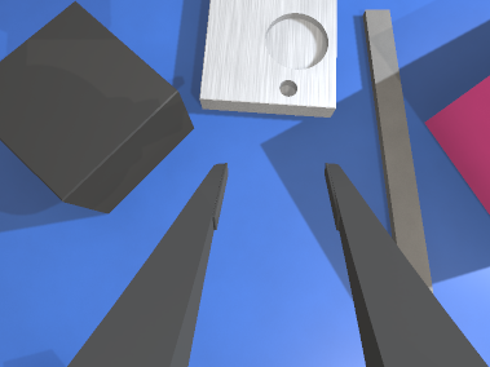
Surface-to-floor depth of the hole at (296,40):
6 mm
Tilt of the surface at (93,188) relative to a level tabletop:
90°
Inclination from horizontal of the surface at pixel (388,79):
0°
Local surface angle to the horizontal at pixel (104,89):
0°
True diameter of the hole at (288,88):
12 mm
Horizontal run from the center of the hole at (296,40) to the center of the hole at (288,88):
36 mm
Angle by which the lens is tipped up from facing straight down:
10°
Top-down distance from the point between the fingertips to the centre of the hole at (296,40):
119 mm
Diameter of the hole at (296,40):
44 mm
